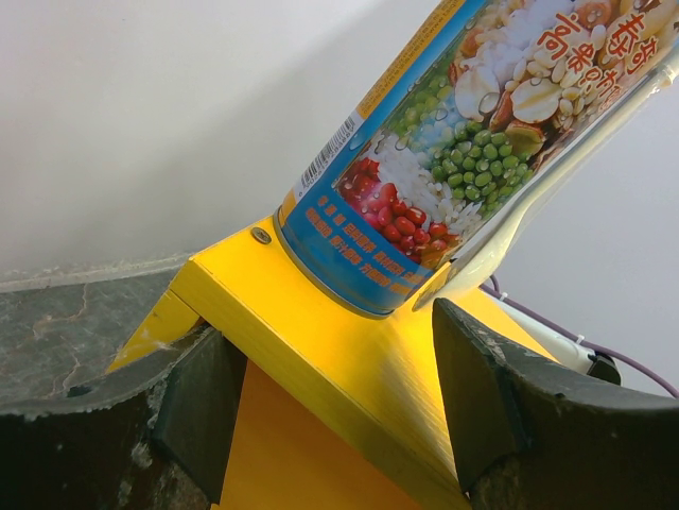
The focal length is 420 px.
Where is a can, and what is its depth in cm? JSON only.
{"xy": [501, 82], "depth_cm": 11.4}
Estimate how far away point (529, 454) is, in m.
0.071
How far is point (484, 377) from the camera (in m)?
0.092
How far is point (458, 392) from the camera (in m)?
0.113
